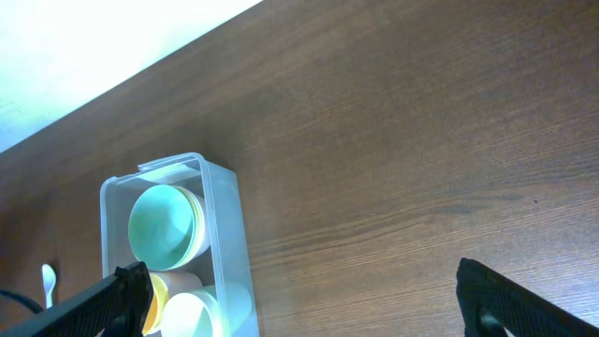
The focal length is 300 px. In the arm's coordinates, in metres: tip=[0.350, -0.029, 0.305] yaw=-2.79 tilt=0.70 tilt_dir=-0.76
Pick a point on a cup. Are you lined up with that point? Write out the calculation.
Cup: pixel (171, 284)
Where the gripper would land if it went straight down: (383, 238)
Error right in the image ≈ -0.262 m
Error up in the image ≈ -0.061 m
Image right, in the arm's axes = (cos(yaw), sin(yaw)) = (cos(-2.79), sin(-2.79)) = (-0.939, -0.344)
Image up, in the arm's axes = (-sin(yaw), cos(yaw)) = (0.344, -0.939)
Move = error right · image right + error up · image up = -0.262 · (-0.939, -0.344) + (-0.061) · (0.344, -0.939) = (0.225, 0.147) m
Target = tip + move = (0.350, -0.029) + (0.225, 0.147) = (0.575, 0.118) m
Distance to move = √(0.225² + 0.147²) = 0.269 m
Lined up (within 0.02 m)? 0.269 ≥ 0.02, so no
